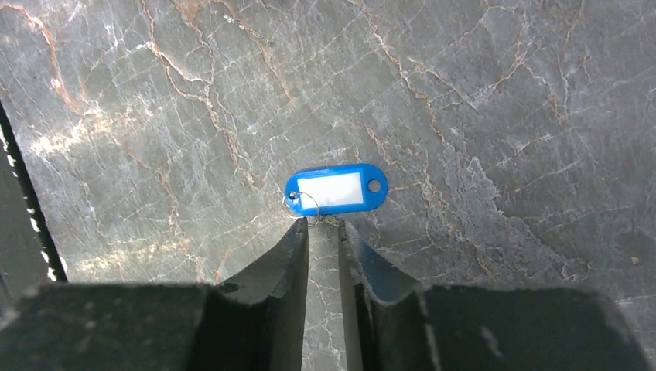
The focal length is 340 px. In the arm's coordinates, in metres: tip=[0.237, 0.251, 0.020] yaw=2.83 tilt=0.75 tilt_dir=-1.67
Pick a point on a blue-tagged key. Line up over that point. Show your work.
Blue-tagged key: at (336, 189)
Where the gripper would land: (327, 218)
Error right in the picture ≈ 0.005 m
Error up in the picture ≈ 0.015 m
Picture right, in the arm's axes = (cos(yaw), sin(yaw)) = (cos(2.83), sin(2.83)) = (-0.952, 0.307)
Picture up, in the arm's axes = (-sin(yaw), cos(yaw)) = (-0.307, -0.952)
Move = error right × picture right + error up × picture up = 0.005 × (-0.952, 0.307) + 0.015 × (-0.307, -0.952) = (-0.009, -0.013) m
Target = tip + move = (0.237, 0.251) + (-0.009, -0.013) = (0.228, 0.238) m
Distance to move = √((-0.009)² + (-0.013)²) = 0.016 m
Lined up to begin with (within 0.02 m)? 0.016 < 0.02, so yes
